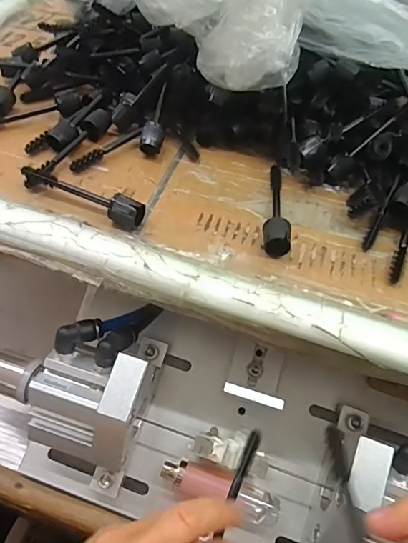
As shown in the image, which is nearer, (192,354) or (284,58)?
(284,58)

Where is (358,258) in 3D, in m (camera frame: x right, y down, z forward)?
(0.099, -0.008, 0.277)

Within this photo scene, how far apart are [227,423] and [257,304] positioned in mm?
127

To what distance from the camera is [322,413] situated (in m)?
0.32

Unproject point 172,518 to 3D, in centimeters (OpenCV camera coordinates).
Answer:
(-1.5, 11.8, 20.7)

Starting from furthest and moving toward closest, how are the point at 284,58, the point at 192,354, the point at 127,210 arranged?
the point at 192,354 > the point at 284,58 > the point at 127,210

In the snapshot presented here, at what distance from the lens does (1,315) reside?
1.348 feet

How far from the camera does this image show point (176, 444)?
314mm

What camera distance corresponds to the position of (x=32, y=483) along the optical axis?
0.31m

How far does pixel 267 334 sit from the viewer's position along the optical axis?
239mm

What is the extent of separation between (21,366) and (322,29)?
317 millimetres

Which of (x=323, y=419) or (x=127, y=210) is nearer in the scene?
(x=127, y=210)

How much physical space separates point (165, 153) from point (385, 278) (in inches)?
7.18

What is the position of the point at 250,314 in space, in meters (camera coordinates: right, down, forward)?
(0.025, 0.023, 0.234)

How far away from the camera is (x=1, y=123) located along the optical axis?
0.33 meters

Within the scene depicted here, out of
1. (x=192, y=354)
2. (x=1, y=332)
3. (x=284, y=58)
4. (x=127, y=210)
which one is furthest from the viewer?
(x=1, y=332)

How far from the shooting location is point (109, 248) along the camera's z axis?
248 mm

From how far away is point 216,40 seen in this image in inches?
11.46

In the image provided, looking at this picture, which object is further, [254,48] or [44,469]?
[44,469]

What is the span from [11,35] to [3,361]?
346mm

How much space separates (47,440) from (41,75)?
292 mm

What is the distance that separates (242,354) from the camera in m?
0.33

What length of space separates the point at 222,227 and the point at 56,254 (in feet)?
0.34
